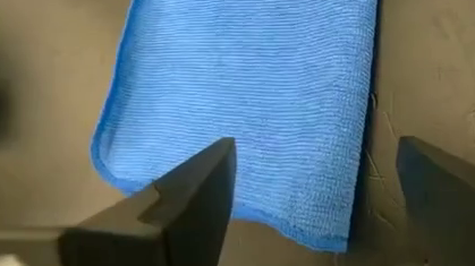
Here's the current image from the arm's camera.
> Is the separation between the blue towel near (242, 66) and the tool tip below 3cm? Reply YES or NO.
NO.
